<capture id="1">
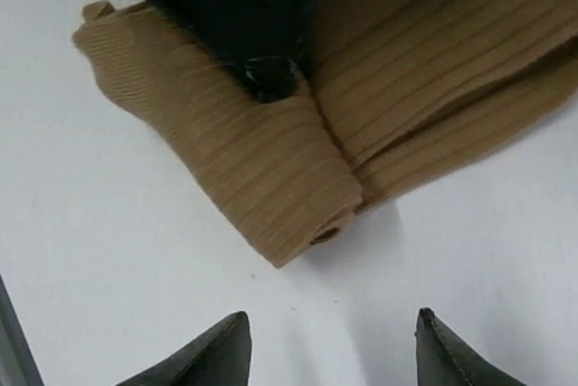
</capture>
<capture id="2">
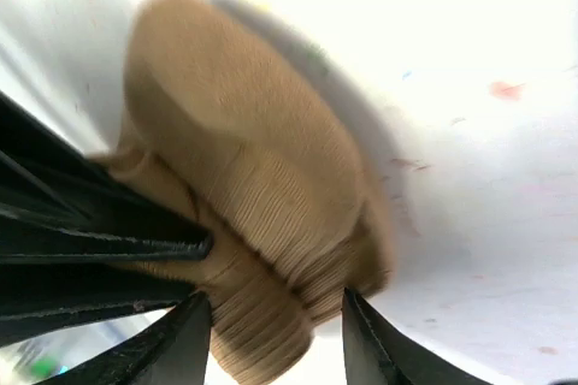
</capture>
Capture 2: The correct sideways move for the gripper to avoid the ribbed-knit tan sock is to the right.
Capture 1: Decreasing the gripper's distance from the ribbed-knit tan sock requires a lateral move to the right.
